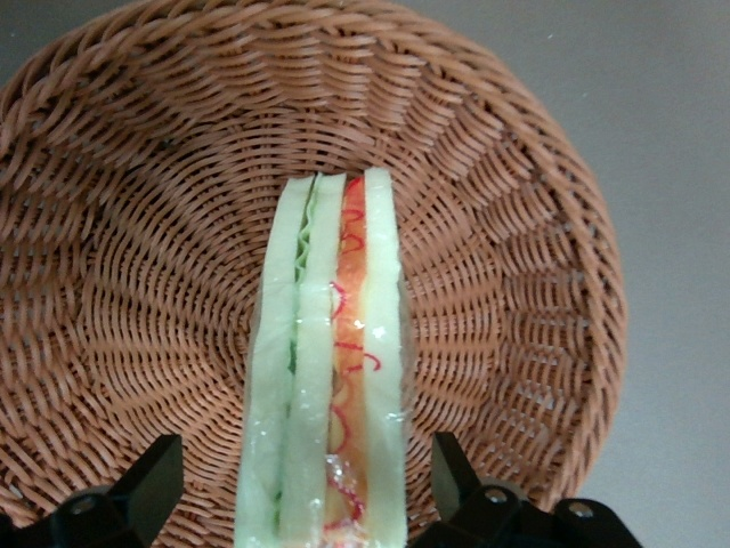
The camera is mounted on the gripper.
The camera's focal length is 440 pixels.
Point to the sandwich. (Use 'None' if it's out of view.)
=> (325,365)
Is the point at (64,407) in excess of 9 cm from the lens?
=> yes
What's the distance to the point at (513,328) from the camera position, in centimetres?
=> about 22.6 cm
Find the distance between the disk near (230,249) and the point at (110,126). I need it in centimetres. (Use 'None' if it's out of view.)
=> None
